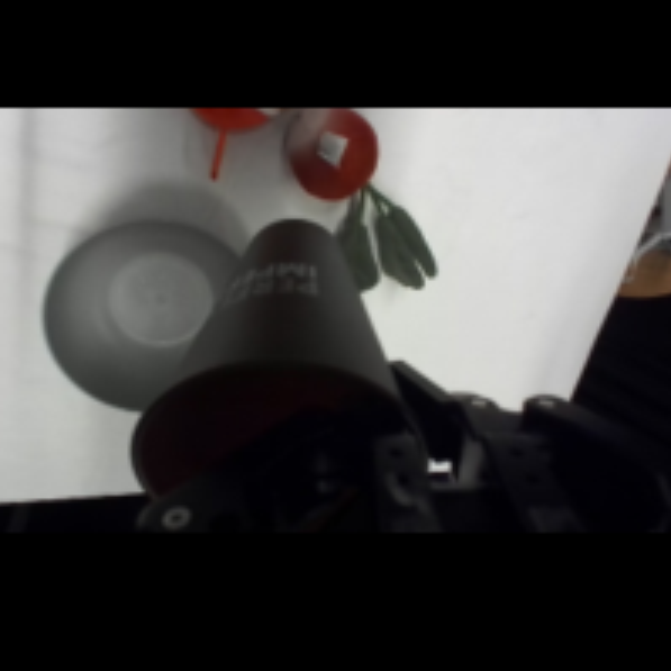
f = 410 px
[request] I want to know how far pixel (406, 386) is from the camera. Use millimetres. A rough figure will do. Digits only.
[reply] 144
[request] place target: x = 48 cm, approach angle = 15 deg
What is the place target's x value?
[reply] The place target's x value is 48 cm.
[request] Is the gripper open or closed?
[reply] The gripper appears to be partly open, around the dark cup.
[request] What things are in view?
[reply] A dark cup, a grey bowl, red objects, green leaf-like pieces and a black gripper.
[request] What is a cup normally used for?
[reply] Holding drinks.
